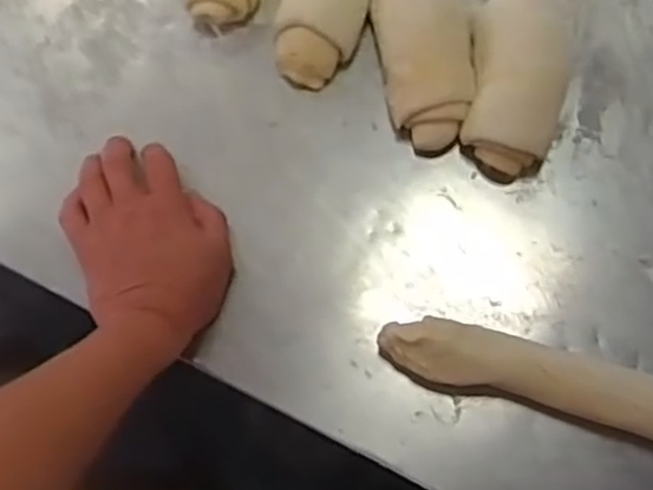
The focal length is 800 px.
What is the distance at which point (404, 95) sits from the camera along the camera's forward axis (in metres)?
0.628

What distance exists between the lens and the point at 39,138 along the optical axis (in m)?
0.664

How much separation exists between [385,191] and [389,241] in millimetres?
41

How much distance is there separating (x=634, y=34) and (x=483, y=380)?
0.332 m

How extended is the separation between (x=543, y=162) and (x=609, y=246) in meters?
0.087

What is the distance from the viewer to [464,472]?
1.758 ft

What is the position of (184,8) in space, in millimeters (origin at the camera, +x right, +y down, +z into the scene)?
(-115, -196, 703)

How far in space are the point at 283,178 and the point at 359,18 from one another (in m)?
0.147

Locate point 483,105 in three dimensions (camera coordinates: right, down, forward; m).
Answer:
(0.121, -0.108, 0.615)

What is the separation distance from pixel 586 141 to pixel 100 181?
367mm

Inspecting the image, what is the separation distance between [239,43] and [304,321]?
0.818ft

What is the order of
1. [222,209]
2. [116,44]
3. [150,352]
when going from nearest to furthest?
[150,352]
[222,209]
[116,44]

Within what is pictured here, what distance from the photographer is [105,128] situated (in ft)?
2.159

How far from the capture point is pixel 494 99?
0.614 metres

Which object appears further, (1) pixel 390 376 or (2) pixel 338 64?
(2) pixel 338 64

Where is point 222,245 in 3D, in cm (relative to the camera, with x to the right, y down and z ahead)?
(-7.4, 0.1, 60.5)

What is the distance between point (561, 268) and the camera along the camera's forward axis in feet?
1.910

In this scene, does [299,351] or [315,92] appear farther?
[315,92]

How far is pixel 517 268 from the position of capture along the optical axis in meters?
0.587

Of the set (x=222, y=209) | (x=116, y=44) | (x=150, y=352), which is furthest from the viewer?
(x=116, y=44)

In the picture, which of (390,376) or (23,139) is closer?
(390,376)

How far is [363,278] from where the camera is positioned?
1.952ft

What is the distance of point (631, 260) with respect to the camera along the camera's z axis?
0.580m
